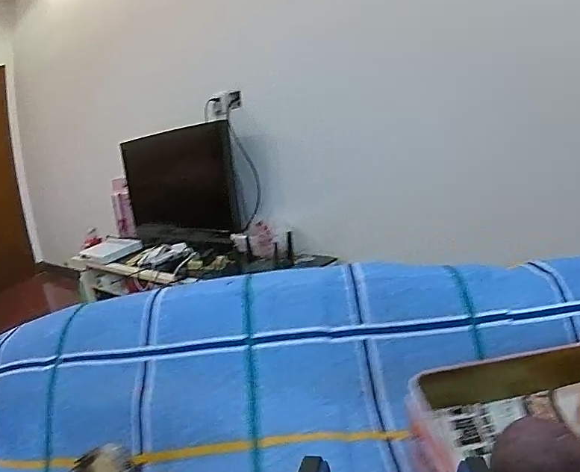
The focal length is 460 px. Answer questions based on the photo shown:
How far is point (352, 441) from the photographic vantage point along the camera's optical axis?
24.3 cm

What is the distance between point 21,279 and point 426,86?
403.7cm

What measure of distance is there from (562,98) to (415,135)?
45.3 centimetres

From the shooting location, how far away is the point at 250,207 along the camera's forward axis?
1.88 metres

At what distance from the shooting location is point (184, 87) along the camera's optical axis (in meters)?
1.99

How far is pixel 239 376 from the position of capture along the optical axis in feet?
0.97

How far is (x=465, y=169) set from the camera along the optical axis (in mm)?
1253

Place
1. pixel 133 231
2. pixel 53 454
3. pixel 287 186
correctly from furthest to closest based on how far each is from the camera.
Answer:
pixel 133 231
pixel 287 186
pixel 53 454

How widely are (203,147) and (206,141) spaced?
2.8 cm

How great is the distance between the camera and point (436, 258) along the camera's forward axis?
138.4 centimetres

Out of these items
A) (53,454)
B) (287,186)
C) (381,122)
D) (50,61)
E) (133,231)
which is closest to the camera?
(53,454)

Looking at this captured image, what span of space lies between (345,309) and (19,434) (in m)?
0.27

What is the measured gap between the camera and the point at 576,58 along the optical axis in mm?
956

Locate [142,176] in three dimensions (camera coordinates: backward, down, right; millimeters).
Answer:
(-2111, -306, -701)

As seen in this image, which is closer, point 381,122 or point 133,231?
point 381,122

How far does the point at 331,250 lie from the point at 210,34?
1.06 m

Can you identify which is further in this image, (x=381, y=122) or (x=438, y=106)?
(x=381, y=122)

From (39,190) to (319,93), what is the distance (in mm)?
3145

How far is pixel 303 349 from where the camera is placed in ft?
0.99

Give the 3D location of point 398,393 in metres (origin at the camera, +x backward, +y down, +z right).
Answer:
(-0.276, 0.100, 0.069)

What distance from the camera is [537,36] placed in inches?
39.91

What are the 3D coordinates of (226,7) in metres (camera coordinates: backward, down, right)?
(-1.715, -0.948, -0.299)

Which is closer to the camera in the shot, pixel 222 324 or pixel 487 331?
pixel 487 331
